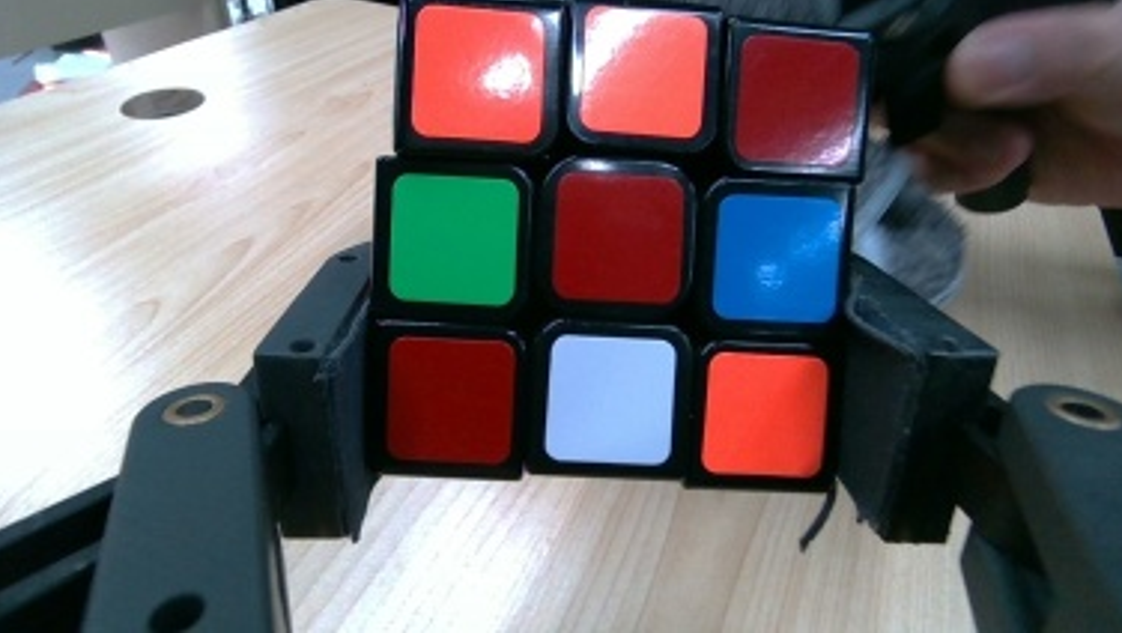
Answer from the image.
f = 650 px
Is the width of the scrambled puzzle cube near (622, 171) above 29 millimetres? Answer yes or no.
yes
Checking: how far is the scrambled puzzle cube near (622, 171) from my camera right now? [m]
~0.083 metres
